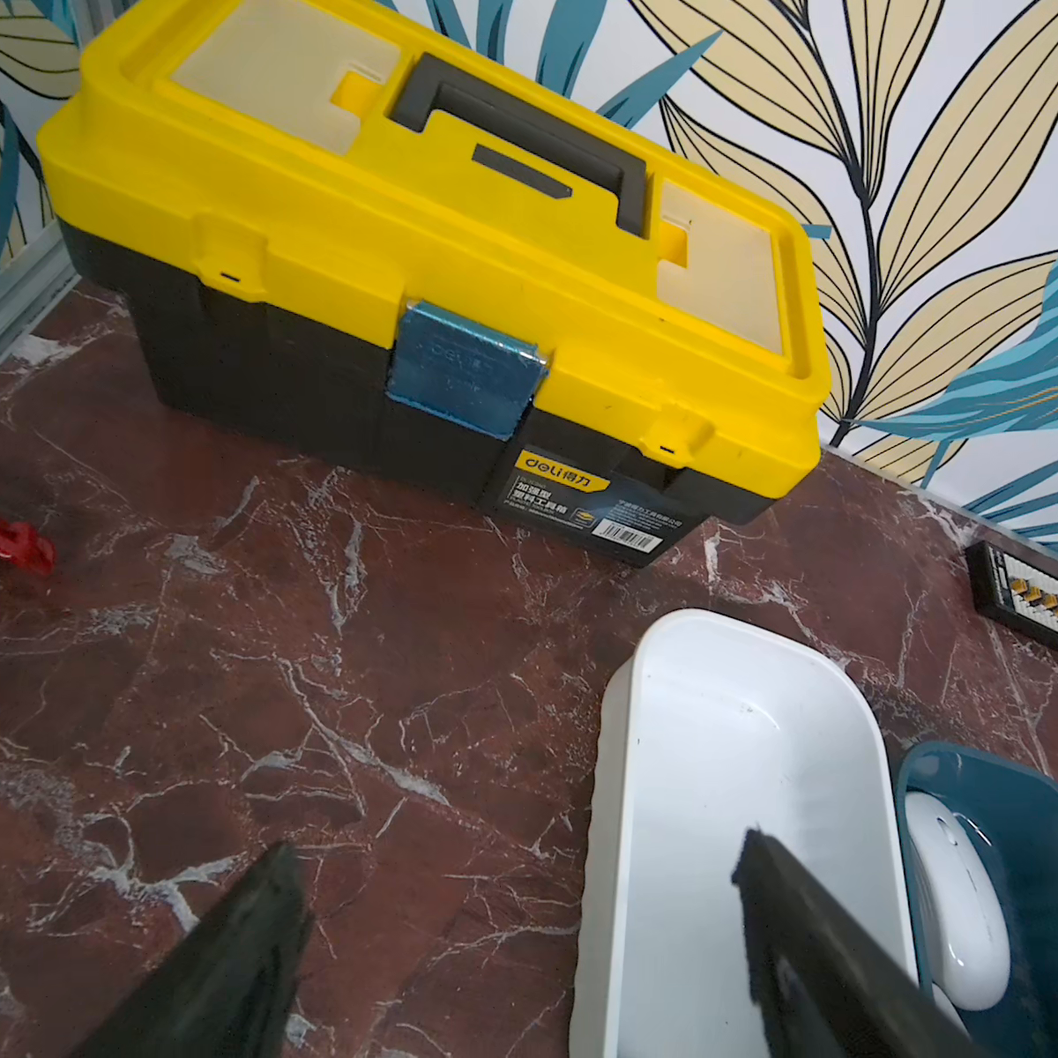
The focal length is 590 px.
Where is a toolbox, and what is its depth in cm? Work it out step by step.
Position in the image: (431, 280)
Endpoints: (44, 126), (827, 393)
Size in the image = sqrt((827 - 44)^2 + (393 - 126)^2) = 827 px
True size ≈ 33.7 cm
Distance = focal length * true size / size in the image = 590 * 33.7 / 827 = 24.0 cm
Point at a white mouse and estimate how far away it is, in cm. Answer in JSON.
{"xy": [966, 935], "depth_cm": 35.1}
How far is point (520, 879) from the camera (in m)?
0.310
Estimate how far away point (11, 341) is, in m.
0.345
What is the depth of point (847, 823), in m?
0.344
